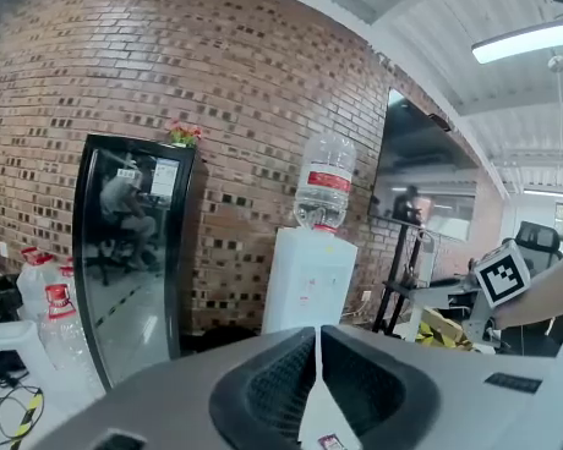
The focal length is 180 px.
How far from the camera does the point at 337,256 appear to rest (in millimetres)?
764

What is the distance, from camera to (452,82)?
1.411 metres

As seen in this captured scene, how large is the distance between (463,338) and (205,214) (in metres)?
1.615

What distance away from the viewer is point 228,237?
3.427 ft

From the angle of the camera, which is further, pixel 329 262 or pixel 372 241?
pixel 372 241

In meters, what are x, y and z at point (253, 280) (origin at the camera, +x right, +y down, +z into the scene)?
(-0.173, 0.338, 1.117)

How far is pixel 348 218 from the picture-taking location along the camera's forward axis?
1.255 metres

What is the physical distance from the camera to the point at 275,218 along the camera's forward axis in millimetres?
1106

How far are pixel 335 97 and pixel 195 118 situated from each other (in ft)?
2.985

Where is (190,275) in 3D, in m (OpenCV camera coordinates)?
(-0.448, 0.241, 0.869)

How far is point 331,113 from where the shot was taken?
111.7 centimetres

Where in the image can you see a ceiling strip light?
(537, 39)

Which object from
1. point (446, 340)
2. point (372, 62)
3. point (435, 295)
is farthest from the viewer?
point (372, 62)

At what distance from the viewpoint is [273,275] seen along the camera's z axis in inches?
37.44

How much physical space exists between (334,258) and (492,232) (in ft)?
15.991

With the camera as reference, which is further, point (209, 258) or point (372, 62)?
point (372, 62)

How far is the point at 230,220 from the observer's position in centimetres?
103.5

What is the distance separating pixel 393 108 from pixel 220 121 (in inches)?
36.98
